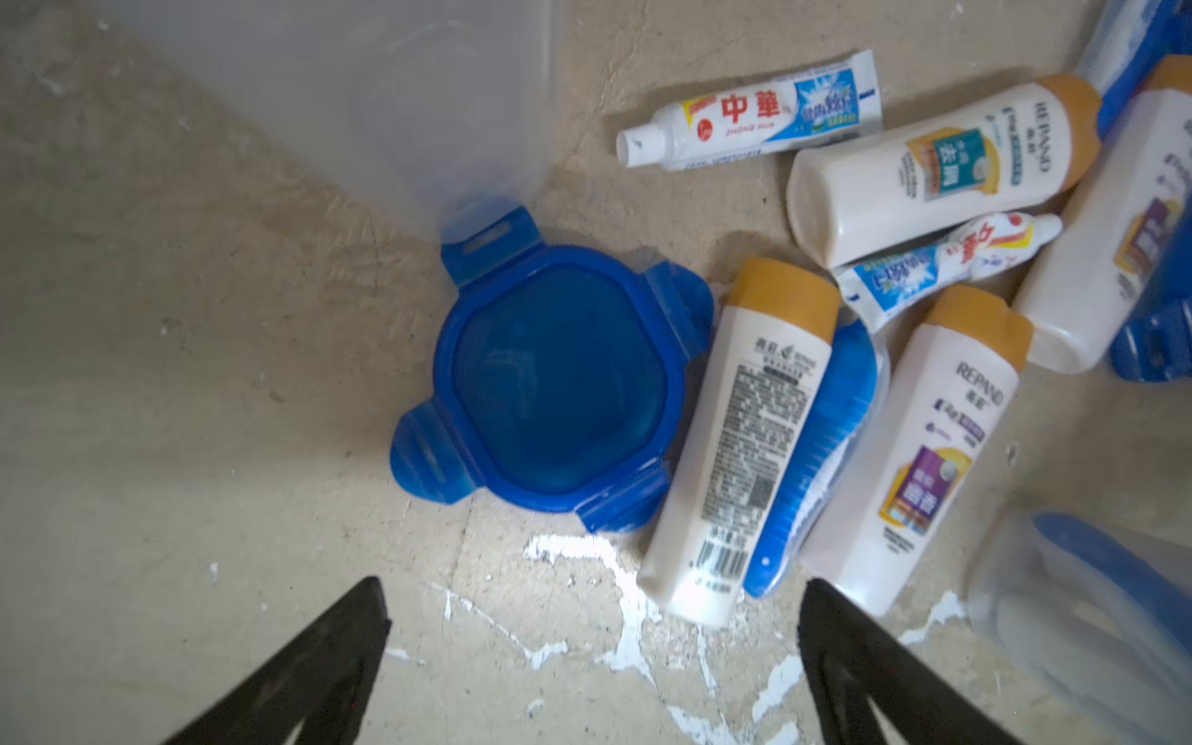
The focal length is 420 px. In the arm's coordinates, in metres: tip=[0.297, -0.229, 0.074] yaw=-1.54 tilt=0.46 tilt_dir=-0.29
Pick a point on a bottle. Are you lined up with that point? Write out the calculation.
Bottle: at (772, 347)
Going straight down, the gripper lands at: (571, 519)
Gap right in the image ≈ 0.068 m
Gap up in the image ≈ 0.055 m
Image right, in the arm's axes = (cos(yaw), sin(yaw)) = (cos(-1.54), sin(-1.54)) = (0.031, -1.000)
Image up, in the arm's axes = (-sin(yaw), cos(yaw)) = (1.000, 0.031)
Move = gap right × image right + gap up × image up = 0.068 × (0.031, -1.000) + 0.055 × (1.000, 0.031) = (0.057, -0.066) m
New position = tip + move = (0.297, -0.229) + (0.057, -0.066) = (0.354, -0.295) m
Length of the move = √(0.057² + (-0.066)²) = 0.087 m
Lined up (within 0.02 m)? 0.087 ≥ 0.02, so no
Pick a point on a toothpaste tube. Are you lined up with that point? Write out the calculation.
Toothpaste tube: at (813, 107)
Going straight down, the gripper lands at: (571, 519)
Gap right in the image ≈ 0.091 m
Gap up in the image ≈ 0.138 m
Image right, in the arm's axes = (cos(yaw), sin(yaw)) = (cos(-1.54), sin(-1.54)) = (0.031, -1.000)
Image up, in the arm's axes = (-sin(yaw), cos(yaw)) = (1.000, 0.031)
Move = gap right × image right + gap up × image up = 0.091 × (0.031, -1.000) + 0.138 × (1.000, 0.031) = (0.141, -0.087) m
New position = tip + move = (0.297, -0.229) + (0.141, -0.087) = (0.438, -0.316) m
Length of the move = √(0.141² + (-0.087)²) = 0.166 m
Lined up (within 0.02 m)? 0.166 ≥ 0.02, so no
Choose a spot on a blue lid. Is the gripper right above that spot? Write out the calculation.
Blue lid: at (568, 337)
Going straight down, the gripper lands at: (571, 519)
Gap right in the image ≈ 0.001 m
Gap up in the image ≈ 0.059 m
Image right, in the arm's axes = (cos(yaw), sin(yaw)) = (cos(-1.54), sin(-1.54)) = (0.031, -1.000)
Image up, in the arm's axes = (-sin(yaw), cos(yaw)) = (1.000, 0.031)
Move = gap right × image right + gap up × image up = 0.001 × (0.031, -1.000) + 0.059 × (1.000, 0.031) = (0.059, 0.001) m
New position = tip + move = (0.297, -0.229) + (0.059, 0.001) = (0.356, -0.228) m
Length of the move = √(0.059² + 0.001²) = 0.059 m
Lined up (within 0.02 m)? 0.059 ≥ 0.02, so no
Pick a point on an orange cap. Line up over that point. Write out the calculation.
Orange cap: at (776, 288)
Going straight down, the gripper lands at: (571, 519)
Gap right in the image ≈ 0.070 m
Gap up in the image ≈ 0.074 m
Image right, in the arm's axes = (cos(yaw), sin(yaw)) = (cos(-1.54), sin(-1.54)) = (0.031, -1.000)
Image up, in the arm's axes = (-sin(yaw), cos(yaw)) = (1.000, 0.031)
Move = gap right × image right + gap up × image up = 0.070 × (0.031, -1.000) + 0.074 × (1.000, 0.031) = (0.076, -0.068) m
New position = tip + move = (0.297, -0.229) + (0.076, -0.068) = (0.373, -0.297) m
Length of the move = √(0.076² + (-0.068)²) = 0.102 m
Lined up to begin with (within 0.02 m)? 0.102 ≥ 0.02, so no
